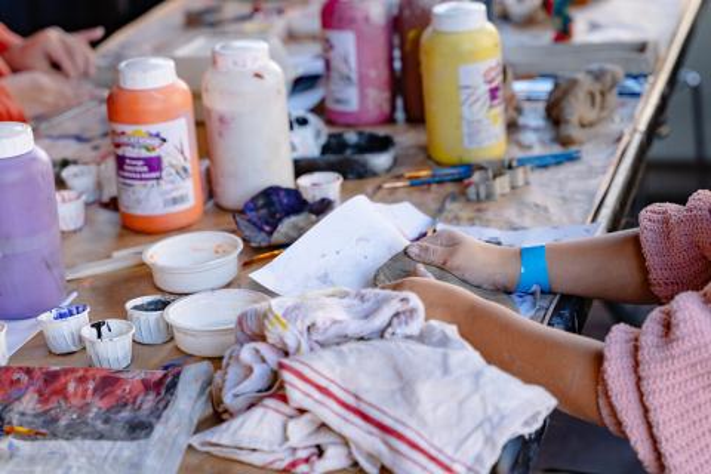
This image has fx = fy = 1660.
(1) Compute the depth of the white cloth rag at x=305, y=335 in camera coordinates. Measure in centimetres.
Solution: 143.3 cm.
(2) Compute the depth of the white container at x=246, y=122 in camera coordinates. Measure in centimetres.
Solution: 182.6 cm.
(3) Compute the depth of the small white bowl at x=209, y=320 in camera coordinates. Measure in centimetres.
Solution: 157.3 cm.
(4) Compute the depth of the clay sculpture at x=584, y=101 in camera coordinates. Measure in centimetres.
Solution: 205.2 cm.
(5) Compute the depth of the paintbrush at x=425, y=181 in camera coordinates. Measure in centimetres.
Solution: 192.0 cm.
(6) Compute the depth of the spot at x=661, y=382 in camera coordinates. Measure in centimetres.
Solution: 139.6 cm.
